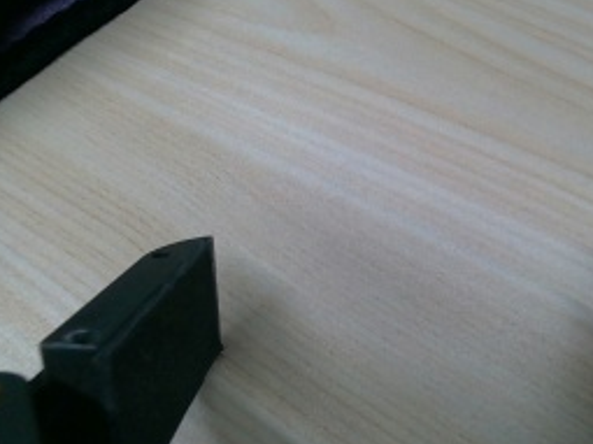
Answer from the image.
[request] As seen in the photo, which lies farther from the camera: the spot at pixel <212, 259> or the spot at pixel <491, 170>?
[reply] spot at pixel <491, 170>
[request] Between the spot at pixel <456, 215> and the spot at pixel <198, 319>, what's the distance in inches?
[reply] 2.5
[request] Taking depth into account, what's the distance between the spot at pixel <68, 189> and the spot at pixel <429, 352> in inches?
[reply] 3.6
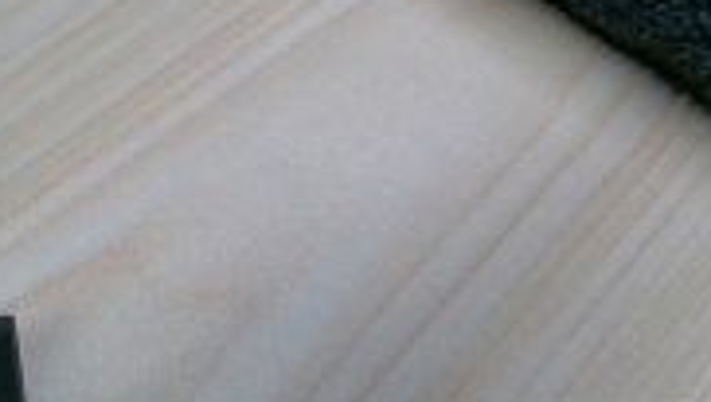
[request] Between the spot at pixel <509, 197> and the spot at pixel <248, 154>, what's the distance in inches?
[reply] 1.4
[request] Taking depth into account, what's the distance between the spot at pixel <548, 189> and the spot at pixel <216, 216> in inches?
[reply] 1.8
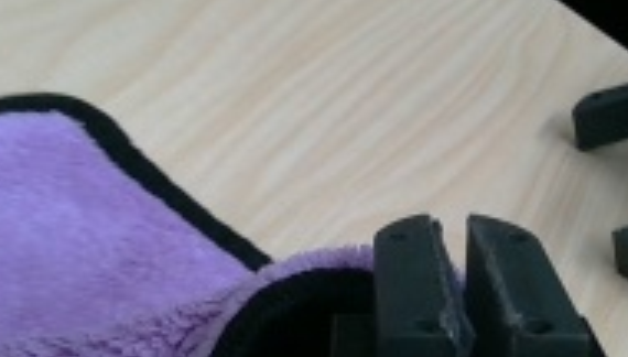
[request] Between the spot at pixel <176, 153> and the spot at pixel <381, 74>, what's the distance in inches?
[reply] 3.9
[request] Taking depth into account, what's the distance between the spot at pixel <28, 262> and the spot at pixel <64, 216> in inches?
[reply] 0.6
